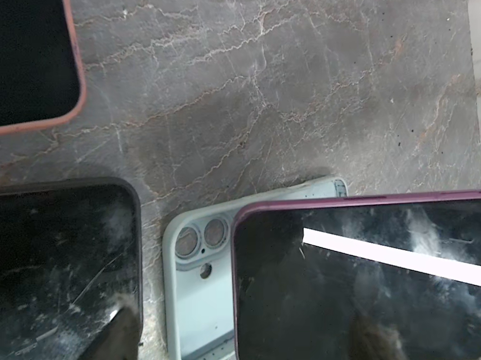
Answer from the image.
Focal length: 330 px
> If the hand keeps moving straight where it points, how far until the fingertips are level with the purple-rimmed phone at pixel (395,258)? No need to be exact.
In the pointing direction, the distance still to close between the jaws and the purple-rimmed phone at pixel (395,258) is 4 cm.
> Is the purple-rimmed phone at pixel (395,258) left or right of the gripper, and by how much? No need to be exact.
Compared with the fingertips, the purple-rimmed phone at pixel (395,258) sits off to the side by 6 cm right.
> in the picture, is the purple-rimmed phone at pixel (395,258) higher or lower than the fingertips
The purple-rimmed phone at pixel (395,258) is higher in the picture.
